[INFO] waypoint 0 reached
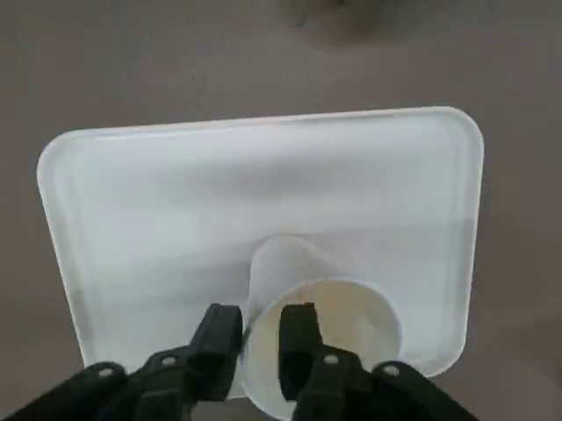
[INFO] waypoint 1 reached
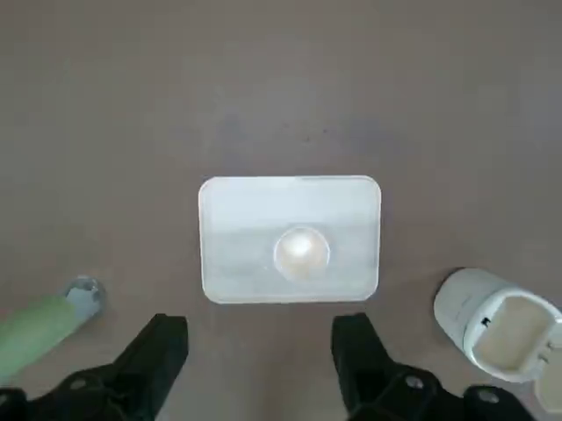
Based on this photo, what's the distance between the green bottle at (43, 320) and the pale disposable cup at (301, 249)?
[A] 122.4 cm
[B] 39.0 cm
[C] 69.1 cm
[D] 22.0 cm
[B] 39.0 cm
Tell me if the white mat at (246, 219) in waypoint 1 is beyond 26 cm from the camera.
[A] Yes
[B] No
[A] Yes
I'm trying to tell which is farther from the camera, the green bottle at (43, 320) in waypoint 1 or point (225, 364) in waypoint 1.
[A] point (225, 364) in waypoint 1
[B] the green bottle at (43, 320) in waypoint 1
[A] point (225, 364) in waypoint 1
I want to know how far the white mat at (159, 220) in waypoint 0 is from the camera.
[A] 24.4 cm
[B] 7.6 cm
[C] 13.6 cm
[A] 24.4 cm
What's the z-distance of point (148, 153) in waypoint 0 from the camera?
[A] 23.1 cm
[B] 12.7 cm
[A] 23.1 cm
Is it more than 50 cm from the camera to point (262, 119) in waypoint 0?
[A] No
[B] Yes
[A] No
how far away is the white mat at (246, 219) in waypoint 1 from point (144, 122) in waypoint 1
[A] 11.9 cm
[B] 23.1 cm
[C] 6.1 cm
[B] 23.1 cm
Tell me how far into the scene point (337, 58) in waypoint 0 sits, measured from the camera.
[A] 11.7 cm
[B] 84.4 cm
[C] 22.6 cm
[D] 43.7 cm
[C] 22.6 cm
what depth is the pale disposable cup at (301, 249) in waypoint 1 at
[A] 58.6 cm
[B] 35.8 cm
[A] 58.6 cm
